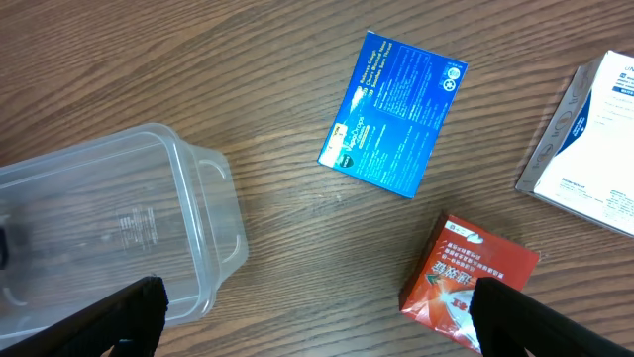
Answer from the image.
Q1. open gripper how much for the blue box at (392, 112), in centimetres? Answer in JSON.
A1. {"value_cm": 7.8}

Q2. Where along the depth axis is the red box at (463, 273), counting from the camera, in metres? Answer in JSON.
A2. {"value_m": 0.241}

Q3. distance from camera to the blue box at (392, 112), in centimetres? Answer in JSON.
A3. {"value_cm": 25.1}

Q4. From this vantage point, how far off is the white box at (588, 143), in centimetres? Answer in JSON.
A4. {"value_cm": 22.0}

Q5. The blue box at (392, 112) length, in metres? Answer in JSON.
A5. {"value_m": 0.111}

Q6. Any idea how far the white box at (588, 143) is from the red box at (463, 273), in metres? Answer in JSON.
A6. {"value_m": 0.125}

